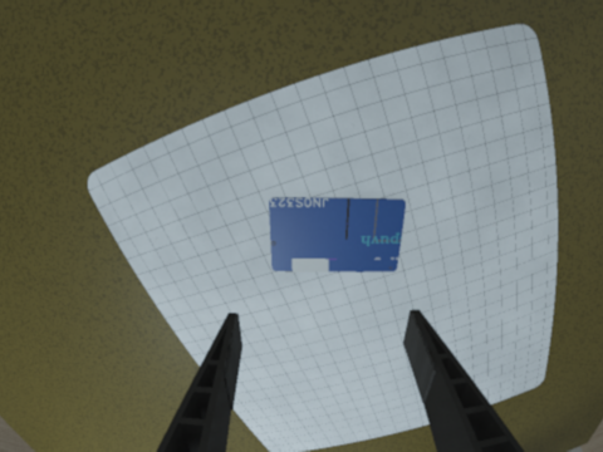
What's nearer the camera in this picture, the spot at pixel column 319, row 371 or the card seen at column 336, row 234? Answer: The card seen at column 336, row 234 is closer to the camera.
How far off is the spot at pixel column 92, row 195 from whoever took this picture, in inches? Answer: Around 9.0 inches.
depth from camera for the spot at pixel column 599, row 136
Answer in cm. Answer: Roughly 19.8 centimeters from the viewpoint.
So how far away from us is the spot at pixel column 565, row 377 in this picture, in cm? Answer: Depth: 31.1 centimeters.
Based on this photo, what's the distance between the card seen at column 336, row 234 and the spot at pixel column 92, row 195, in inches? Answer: It comes to 6.7 inches.
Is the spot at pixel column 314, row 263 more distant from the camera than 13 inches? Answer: No
